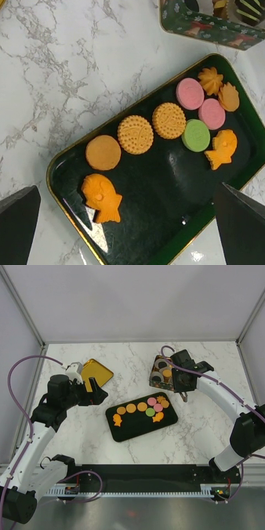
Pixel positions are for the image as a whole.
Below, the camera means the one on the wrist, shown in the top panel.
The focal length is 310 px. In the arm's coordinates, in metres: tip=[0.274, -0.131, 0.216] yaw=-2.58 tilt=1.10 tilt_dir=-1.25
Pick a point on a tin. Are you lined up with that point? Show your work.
Tin: at (202, 24)
Going straight down, the gripper lands at: (52, 200)
Offset right in the picture ≈ 0.186 m
Offset up in the picture ≈ 0.234 m
Picture right, in the arm's axes = (cos(yaw), sin(yaw)) = (cos(-2.58), sin(-2.58)) = (-0.846, -0.533)
Picture up, in the arm's axes = (-sin(yaw), cos(yaw)) = (0.533, -0.846)
Move = offset right × picture right + offset up × picture up = 0.186 × (-0.846, -0.533) + 0.234 × (0.533, -0.846) = (-0.033, -0.297) m
Target = tip + move = (0.274, -0.131) + (-0.033, -0.297) = (0.241, -0.428) m
Length of the move = √((-0.033)² + (-0.297)²) = 0.299 m
Lined up (within 0.02 m)? 0.299 ≥ 0.02, so no
